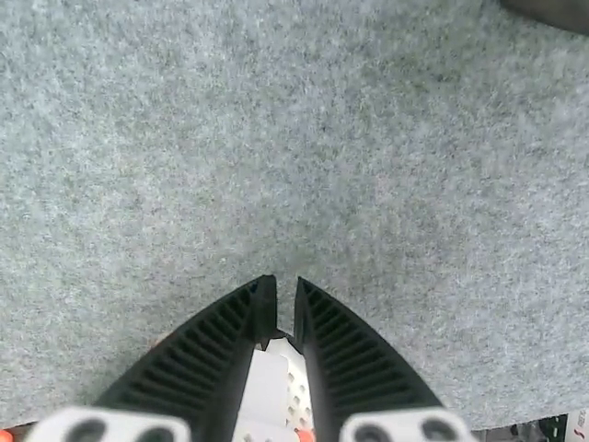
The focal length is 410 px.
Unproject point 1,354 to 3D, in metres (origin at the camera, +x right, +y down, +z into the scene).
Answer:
(-0.182, 0.080, 0.248)

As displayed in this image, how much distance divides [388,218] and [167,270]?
122mm

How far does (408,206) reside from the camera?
0.209m

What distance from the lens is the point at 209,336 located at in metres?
0.104

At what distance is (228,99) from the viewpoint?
0.192 metres

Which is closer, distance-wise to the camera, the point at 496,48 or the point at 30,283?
the point at 496,48

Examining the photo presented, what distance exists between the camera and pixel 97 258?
22.4cm

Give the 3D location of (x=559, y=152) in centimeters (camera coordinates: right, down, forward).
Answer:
(12.2, -3.3, 19.8)

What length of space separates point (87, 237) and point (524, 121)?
22.4 cm

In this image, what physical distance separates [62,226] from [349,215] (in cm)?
15.0

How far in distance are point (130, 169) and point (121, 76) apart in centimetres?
4.3

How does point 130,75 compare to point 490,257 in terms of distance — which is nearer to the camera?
point 130,75

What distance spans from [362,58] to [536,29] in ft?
0.246

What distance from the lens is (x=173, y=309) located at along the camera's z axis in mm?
236

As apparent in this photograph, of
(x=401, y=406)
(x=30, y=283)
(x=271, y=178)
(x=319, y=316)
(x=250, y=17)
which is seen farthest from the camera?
(x=30, y=283)

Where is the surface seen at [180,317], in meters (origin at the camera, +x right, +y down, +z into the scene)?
(-0.070, 0.055, 0.238)

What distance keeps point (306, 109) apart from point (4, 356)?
0.233 metres

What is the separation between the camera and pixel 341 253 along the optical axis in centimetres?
22.1

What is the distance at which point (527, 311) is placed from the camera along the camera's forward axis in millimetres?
232

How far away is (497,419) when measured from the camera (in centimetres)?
25.8

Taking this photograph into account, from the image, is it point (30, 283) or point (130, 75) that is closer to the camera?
point (130, 75)

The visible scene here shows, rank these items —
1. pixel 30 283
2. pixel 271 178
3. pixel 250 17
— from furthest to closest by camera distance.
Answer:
pixel 30 283
pixel 271 178
pixel 250 17

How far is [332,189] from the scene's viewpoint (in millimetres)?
207
